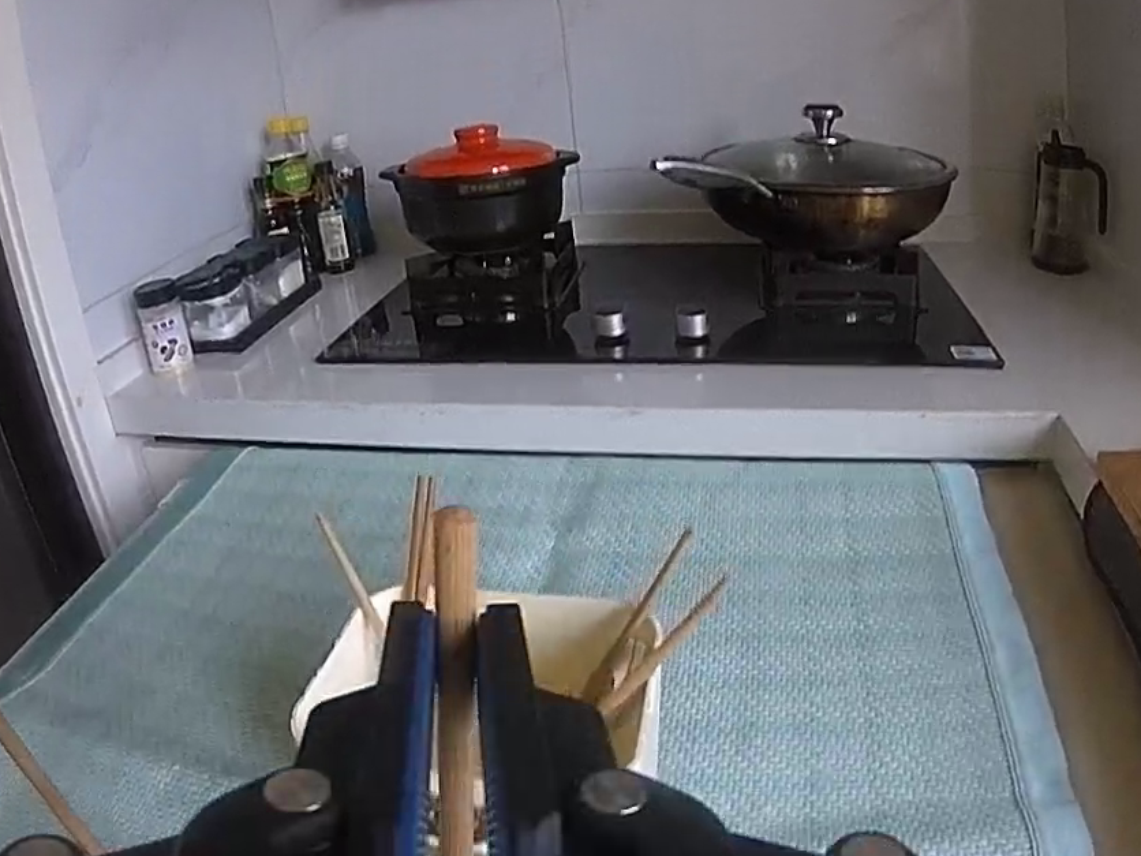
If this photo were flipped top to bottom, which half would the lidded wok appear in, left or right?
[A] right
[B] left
A
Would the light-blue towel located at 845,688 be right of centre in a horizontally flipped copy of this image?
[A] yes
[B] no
B
